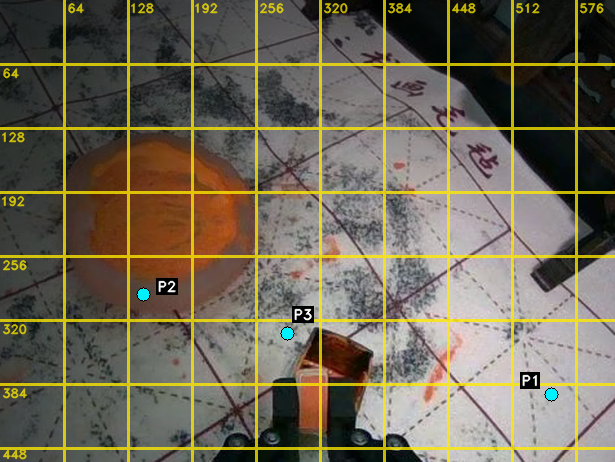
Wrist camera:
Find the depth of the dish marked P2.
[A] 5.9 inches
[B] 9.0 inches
B
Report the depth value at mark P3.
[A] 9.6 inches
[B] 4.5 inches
A
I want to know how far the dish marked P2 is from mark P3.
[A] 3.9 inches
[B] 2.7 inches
B
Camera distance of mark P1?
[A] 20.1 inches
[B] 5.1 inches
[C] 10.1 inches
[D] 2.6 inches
C
